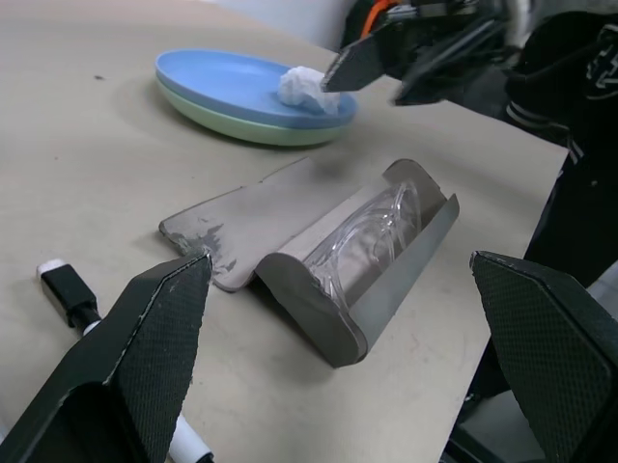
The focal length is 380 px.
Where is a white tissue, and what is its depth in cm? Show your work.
Position in the image: (299, 86)
Edge pixels: (305, 108), (316, 70)
Apparent size = √((316 − 305)² + (108 − 70)²) = 40 px
True size ≈ 3.4 cm
Depth = focal length × true size / apparent size = 380 × 3.4 / 40 = 32.3 cm
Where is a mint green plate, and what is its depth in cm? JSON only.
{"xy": [241, 129], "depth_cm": 27.1}
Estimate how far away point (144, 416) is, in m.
0.06
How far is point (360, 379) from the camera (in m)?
0.15
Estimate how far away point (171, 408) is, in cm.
7.6
